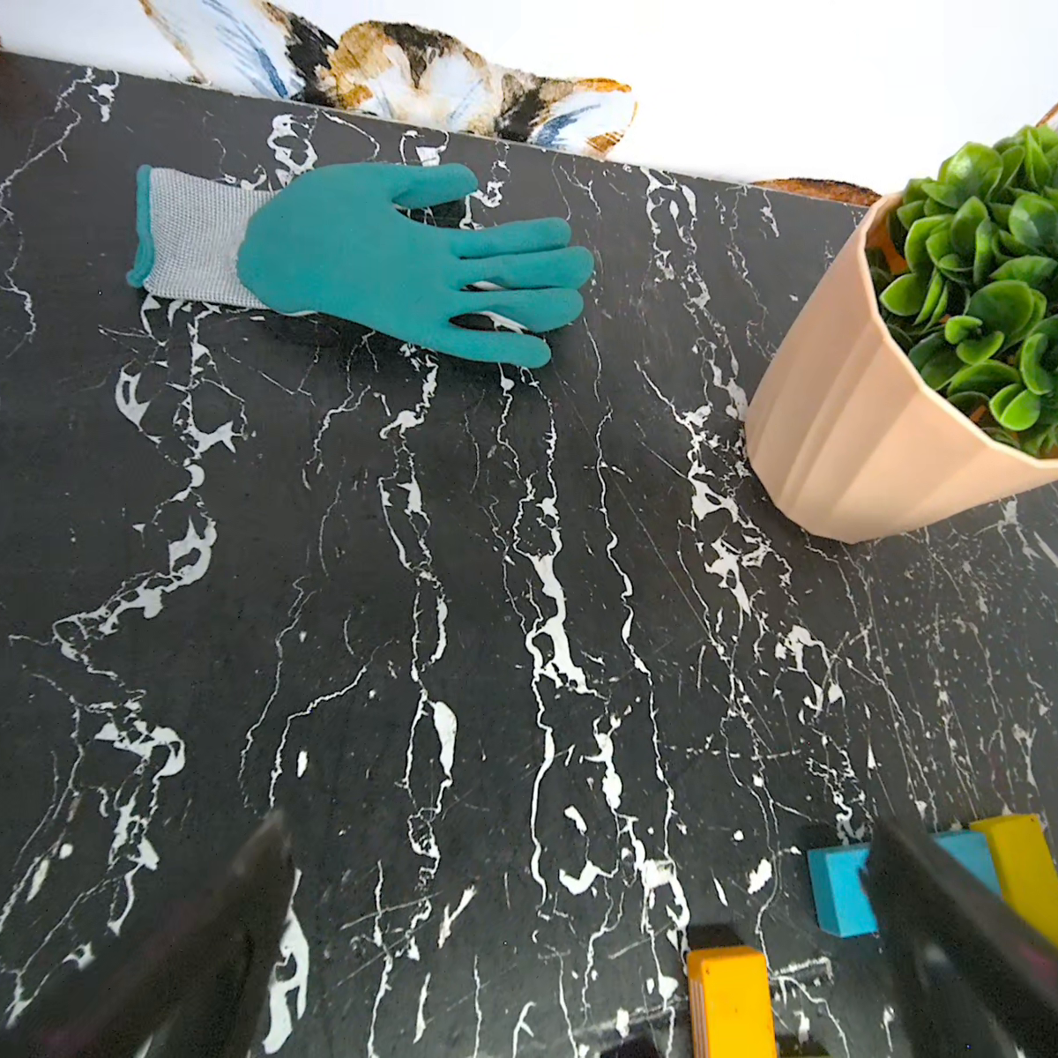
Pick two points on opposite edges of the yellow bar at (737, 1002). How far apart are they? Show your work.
Actual size: about 3.1 cm
Edges: (690, 1007), (770, 1000)
Apparent size = sqrt((770 - 690)^2 + (1007 - 1000)^2) = 80 px
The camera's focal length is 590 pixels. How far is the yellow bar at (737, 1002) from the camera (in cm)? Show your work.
Distance = focal length * actual size / apparent size = 590 * 3.1 / 80 = 22.9 cm
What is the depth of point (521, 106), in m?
0.404
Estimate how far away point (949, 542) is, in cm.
36.2
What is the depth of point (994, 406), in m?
0.228
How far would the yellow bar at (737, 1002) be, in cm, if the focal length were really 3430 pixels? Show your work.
Distance = focal length * actual size / apparent size = 3430 * 3.1 / 80 = 132.9 cm
